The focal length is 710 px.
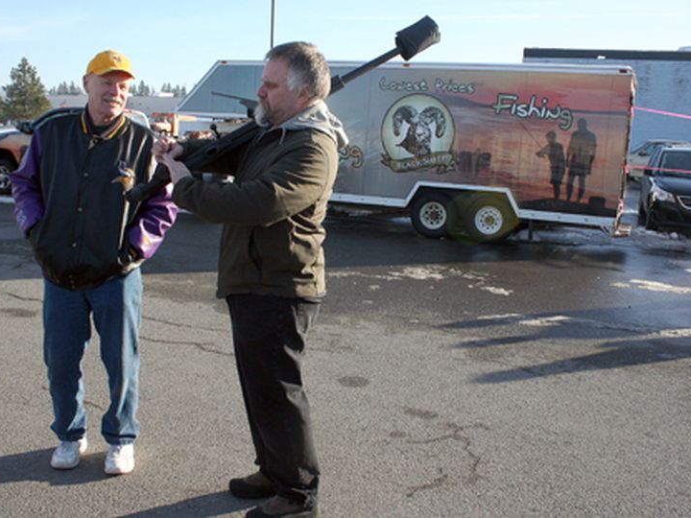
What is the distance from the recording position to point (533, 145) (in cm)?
1101

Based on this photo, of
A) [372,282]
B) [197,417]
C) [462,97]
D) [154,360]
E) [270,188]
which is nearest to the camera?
[270,188]

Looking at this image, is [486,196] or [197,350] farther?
[486,196]

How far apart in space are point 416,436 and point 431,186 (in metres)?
8.01

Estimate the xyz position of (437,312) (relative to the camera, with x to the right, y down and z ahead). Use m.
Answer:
(0.89, 0.52, 6.91)

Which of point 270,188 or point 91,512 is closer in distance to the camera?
point 270,188

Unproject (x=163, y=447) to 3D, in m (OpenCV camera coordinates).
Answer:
(-0.96, 1.00, 3.73)

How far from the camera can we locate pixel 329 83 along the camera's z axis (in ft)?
9.44

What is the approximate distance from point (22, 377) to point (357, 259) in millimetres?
5443

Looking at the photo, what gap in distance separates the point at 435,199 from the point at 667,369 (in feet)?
21.5

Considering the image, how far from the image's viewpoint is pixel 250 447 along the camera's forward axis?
378 cm

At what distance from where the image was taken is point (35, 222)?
10.6 ft

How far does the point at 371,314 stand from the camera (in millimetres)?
6734

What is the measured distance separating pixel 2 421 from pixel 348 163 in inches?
347

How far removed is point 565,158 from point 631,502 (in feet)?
26.9

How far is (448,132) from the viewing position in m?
11.4

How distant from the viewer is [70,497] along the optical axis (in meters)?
3.19

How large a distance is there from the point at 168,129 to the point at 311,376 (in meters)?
2.09

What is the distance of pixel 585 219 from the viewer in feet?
36.0

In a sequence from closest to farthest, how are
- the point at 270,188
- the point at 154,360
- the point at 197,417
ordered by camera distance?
the point at 270,188 < the point at 197,417 < the point at 154,360

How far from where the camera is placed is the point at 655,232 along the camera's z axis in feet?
44.3

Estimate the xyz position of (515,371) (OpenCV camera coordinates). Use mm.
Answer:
(1249, 827, 5241)

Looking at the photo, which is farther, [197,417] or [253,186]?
[197,417]
